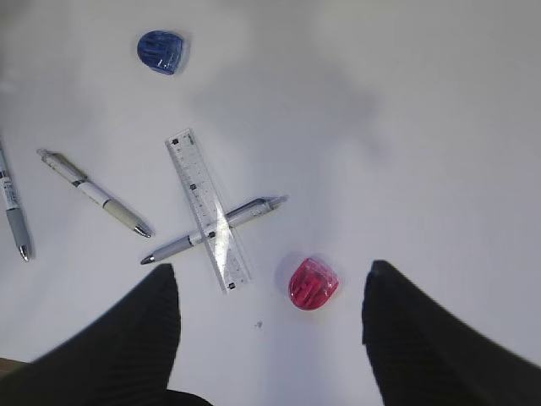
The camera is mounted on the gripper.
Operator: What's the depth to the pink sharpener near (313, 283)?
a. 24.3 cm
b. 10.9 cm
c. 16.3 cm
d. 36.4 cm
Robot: d. 36.4 cm
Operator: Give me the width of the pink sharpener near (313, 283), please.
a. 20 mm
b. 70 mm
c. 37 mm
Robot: c. 37 mm
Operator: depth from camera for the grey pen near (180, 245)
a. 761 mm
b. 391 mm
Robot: b. 391 mm
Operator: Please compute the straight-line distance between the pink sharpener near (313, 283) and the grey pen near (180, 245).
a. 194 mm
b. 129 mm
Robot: b. 129 mm
